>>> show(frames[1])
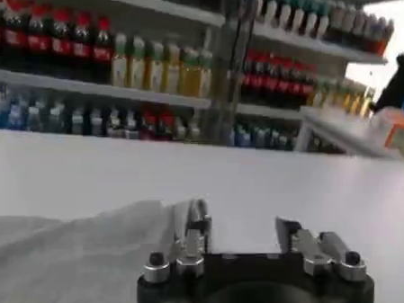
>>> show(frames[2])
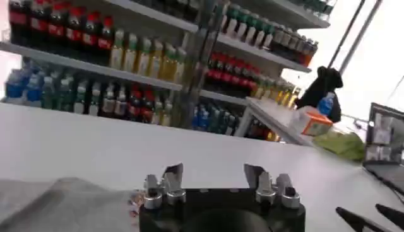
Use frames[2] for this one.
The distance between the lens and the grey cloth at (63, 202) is 26.1 cm.
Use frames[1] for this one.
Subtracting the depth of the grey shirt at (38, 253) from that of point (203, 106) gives 109.2 cm.
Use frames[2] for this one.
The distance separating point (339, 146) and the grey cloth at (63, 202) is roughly 94.8 cm.
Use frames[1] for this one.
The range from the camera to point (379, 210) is 47.4 cm.
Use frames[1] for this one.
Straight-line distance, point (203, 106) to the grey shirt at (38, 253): 114.1 cm.
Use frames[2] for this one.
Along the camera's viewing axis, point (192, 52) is 124.3 cm out.
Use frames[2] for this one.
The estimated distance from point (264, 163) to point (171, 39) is 125.1 cm.
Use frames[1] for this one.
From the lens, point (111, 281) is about 25.3 cm away.
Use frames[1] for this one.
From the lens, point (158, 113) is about 142.3 cm away.
